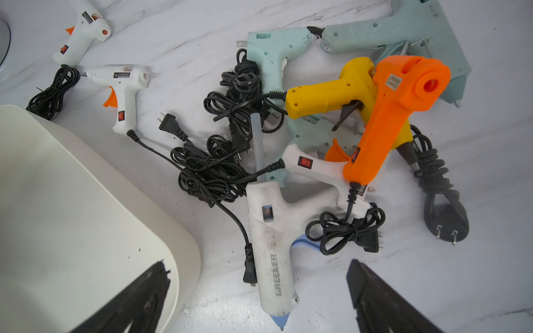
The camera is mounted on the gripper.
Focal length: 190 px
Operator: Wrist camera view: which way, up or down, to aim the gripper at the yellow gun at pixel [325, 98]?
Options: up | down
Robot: up
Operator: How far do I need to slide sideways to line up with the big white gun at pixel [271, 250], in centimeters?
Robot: 1.1 centimeters right
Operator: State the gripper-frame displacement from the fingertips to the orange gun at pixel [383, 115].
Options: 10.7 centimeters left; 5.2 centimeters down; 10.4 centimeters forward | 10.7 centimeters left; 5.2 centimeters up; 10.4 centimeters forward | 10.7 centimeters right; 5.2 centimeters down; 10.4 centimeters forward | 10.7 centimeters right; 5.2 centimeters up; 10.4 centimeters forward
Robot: 10.7 centimeters right; 5.2 centimeters up; 10.4 centimeters forward
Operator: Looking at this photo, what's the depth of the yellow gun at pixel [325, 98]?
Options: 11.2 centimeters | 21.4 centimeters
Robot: 21.4 centimeters
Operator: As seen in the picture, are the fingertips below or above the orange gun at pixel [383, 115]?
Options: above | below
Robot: below
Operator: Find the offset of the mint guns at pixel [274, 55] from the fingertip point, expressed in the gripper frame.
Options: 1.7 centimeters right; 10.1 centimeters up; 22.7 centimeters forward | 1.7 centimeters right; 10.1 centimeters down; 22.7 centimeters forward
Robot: 1.7 centimeters right; 10.1 centimeters up; 22.7 centimeters forward
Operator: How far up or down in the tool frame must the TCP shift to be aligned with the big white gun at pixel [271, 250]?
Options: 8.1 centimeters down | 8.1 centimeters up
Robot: 8.1 centimeters down
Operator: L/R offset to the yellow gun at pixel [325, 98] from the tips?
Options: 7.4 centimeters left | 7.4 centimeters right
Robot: 7.4 centimeters right
